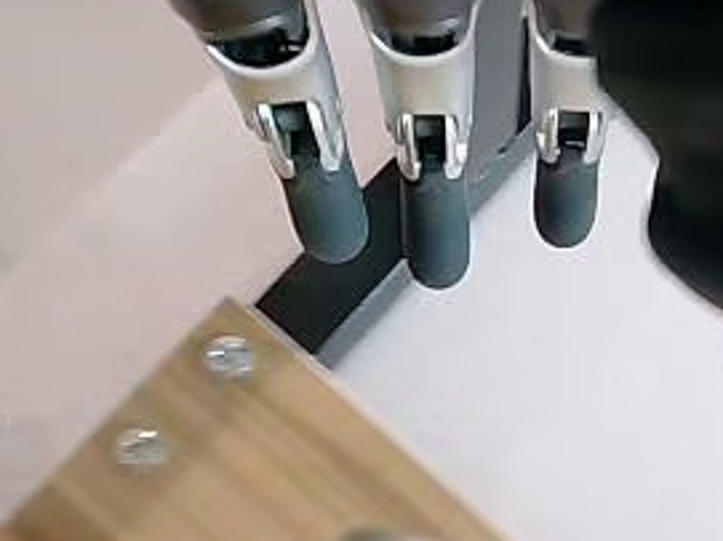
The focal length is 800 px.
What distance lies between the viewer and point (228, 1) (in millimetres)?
91

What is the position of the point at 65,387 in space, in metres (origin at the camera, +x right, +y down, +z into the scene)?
(-0.063, 0.026, 0.184)

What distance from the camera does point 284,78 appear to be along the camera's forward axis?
0.462ft

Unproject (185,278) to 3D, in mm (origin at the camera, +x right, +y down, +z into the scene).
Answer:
(-40, 2, 194)

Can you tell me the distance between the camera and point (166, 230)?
7.92 inches

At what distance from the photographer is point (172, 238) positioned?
200 millimetres

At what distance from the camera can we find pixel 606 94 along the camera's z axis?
0.065m

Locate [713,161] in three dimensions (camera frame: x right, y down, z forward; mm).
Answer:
(25, -8, 55)

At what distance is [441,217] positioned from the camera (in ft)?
0.591

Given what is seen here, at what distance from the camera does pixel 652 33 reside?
55mm

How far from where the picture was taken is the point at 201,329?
170mm

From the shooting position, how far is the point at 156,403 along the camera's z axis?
163 millimetres

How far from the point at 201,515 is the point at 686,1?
5.08 inches
